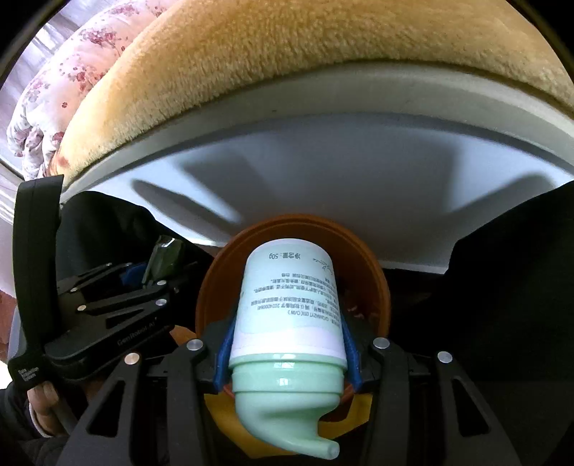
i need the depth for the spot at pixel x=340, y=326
87 millimetres

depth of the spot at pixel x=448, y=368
54 millimetres

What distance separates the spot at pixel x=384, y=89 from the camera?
65 millimetres

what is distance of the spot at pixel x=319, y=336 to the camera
73 millimetres

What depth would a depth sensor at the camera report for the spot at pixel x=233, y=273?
291 millimetres

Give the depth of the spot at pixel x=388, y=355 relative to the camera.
67 millimetres

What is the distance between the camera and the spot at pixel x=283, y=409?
60 millimetres

